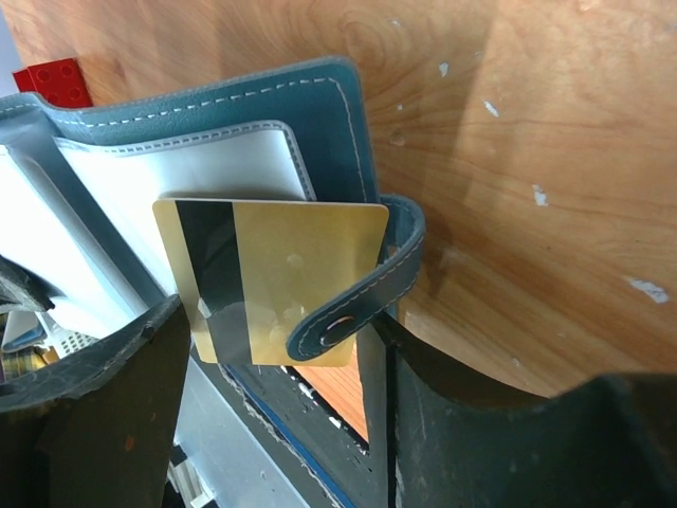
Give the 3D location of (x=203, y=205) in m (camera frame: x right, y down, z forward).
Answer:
(-0.032, -0.011, 0.105)

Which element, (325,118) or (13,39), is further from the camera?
(13,39)

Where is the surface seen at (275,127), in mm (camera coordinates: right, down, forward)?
(-13, -27, 94)

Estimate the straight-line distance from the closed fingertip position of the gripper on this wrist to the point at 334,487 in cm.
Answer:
16.2

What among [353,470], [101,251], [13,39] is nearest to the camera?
[101,251]

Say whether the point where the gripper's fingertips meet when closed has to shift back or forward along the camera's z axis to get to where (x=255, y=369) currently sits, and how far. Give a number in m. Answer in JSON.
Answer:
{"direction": "forward", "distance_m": 0.141}

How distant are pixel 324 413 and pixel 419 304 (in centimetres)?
11.6

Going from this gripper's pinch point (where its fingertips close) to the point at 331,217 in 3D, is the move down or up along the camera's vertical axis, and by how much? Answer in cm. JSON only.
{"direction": "up", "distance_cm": 2.6}

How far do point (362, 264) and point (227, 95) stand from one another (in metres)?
0.05

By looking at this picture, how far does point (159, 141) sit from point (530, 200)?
82mm

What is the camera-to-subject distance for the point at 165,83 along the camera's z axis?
215 mm

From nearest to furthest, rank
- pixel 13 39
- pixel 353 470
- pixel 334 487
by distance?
pixel 353 470 → pixel 334 487 → pixel 13 39

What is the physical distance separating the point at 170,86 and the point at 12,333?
678 mm

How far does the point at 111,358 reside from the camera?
88mm

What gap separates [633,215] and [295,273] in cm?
7.3

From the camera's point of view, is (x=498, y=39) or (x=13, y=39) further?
(x=13, y=39)

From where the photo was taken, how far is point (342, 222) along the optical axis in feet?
0.36

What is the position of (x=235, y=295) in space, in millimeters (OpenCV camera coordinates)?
(-29, 12, 125)

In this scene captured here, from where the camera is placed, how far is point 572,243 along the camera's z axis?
0.325ft

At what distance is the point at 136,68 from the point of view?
0.24m

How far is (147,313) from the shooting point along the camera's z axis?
119 millimetres

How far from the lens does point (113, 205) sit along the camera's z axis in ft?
0.38

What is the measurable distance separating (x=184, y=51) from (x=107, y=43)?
103mm

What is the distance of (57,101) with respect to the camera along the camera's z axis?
312 millimetres

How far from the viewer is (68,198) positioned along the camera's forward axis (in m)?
0.11

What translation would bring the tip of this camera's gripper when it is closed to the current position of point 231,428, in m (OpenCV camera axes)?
(-0.073, 0.136, 0.244)

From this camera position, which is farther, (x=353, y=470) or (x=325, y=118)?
(x=353, y=470)
